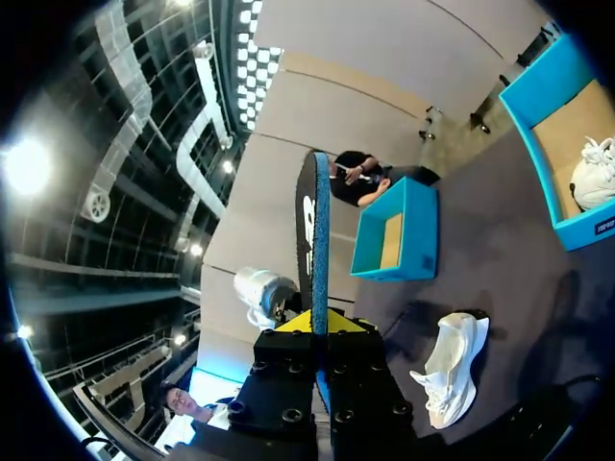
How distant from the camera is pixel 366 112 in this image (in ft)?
6.138

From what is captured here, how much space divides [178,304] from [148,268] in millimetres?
1908

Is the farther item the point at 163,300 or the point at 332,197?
the point at 163,300

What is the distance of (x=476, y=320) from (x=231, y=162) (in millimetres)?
6549

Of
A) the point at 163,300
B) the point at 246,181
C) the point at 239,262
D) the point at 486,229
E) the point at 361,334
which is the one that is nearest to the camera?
the point at 361,334

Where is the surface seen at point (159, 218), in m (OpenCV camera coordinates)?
(-4.134, -0.455, 3.971)

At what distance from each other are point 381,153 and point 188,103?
4.677 m

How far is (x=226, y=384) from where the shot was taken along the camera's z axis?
1.420 meters

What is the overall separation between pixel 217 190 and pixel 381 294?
6207mm

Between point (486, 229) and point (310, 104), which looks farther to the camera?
point (310, 104)

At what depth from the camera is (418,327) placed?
1.731 ft

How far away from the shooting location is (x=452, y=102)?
112.2 centimetres

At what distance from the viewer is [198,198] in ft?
16.542

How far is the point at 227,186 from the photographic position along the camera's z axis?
571.9 cm

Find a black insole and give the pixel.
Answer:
(314, 230)

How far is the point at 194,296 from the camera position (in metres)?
5.221

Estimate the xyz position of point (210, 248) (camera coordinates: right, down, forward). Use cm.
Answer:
(-101.2, 11.1, 166.3)

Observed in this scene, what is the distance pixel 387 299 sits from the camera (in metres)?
0.758

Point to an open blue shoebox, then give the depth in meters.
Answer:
[394,230], 0.846 meters
